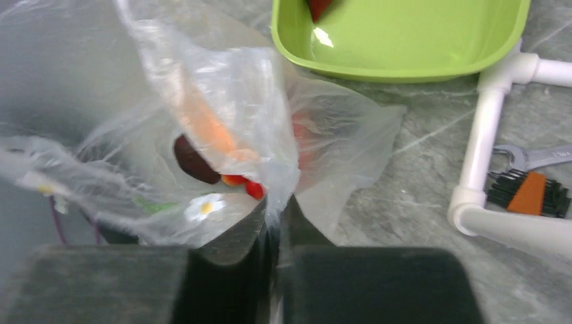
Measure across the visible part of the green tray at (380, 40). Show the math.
Real span ≈ 25.9 cm
Opposite edges: (274, 41), (517, 41)
Apparent span = 517 − 274 = 243 px
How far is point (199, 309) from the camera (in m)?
0.03
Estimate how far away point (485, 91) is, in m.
0.34
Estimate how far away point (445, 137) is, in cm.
36.9
